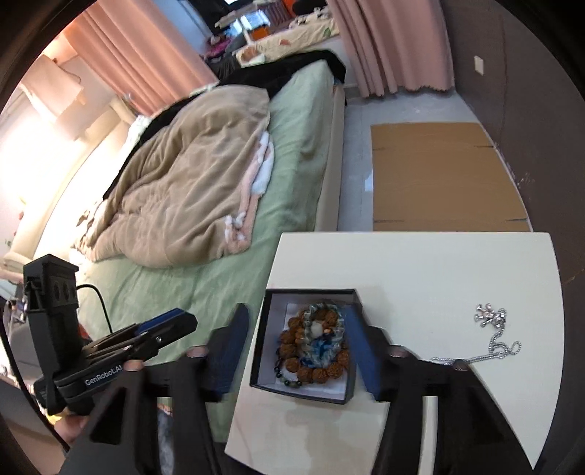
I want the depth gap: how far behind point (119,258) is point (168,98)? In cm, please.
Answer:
76.7 centimetres.
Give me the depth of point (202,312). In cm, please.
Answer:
35.8 centimetres.
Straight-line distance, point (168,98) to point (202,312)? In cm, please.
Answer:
202.4 centimetres.
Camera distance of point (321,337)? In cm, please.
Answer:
23.6 centimetres.
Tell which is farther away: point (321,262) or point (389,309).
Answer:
Point (321,262).
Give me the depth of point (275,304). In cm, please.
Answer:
26.1 centimetres.
